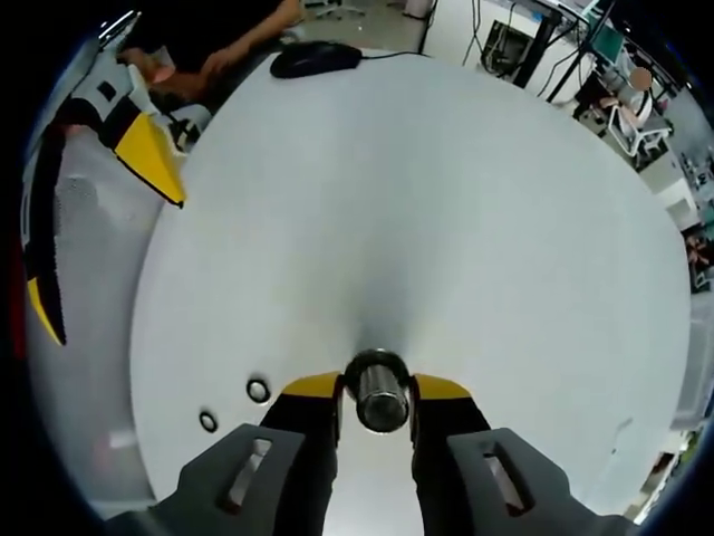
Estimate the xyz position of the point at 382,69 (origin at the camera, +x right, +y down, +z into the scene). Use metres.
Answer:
(0.018, -0.235, 0.199)

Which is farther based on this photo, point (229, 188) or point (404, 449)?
point (229, 188)

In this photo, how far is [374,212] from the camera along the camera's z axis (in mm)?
158

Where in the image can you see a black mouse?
(318, 57)

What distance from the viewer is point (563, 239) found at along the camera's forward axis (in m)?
0.15

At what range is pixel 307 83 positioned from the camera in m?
0.19

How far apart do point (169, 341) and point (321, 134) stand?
0.709 feet

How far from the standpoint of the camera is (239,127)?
0.18 metres

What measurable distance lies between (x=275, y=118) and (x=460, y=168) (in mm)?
176

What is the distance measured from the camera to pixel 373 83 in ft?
0.63

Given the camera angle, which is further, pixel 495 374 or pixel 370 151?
pixel 370 151

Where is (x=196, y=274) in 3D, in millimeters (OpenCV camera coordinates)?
(-131, 1, 150)

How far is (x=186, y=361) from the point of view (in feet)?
0.44

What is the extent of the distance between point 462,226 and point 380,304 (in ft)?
0.26

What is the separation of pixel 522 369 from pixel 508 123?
238 millimetres

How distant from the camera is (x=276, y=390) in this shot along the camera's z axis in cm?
13.2

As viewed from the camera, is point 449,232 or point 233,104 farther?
point 233,104

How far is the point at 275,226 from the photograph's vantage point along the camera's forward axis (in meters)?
0.16
